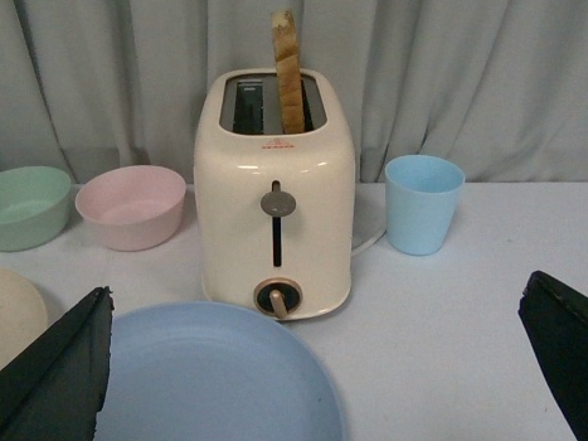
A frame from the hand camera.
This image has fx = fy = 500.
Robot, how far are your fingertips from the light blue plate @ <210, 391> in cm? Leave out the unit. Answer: 30.8
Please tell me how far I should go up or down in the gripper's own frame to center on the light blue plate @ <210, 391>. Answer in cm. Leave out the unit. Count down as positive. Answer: 25.5
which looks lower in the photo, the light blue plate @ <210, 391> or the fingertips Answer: the light blue plate @ <210, 391>
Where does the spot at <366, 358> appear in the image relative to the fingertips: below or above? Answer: below
